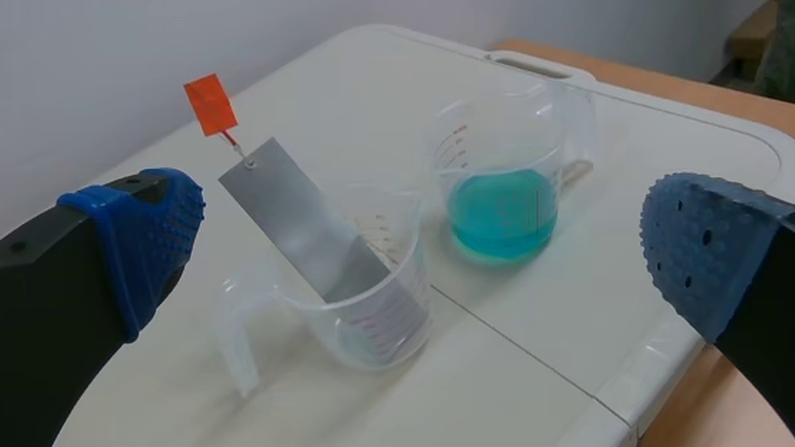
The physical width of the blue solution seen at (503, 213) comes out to 7 cm.
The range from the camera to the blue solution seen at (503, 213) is 37 cm.
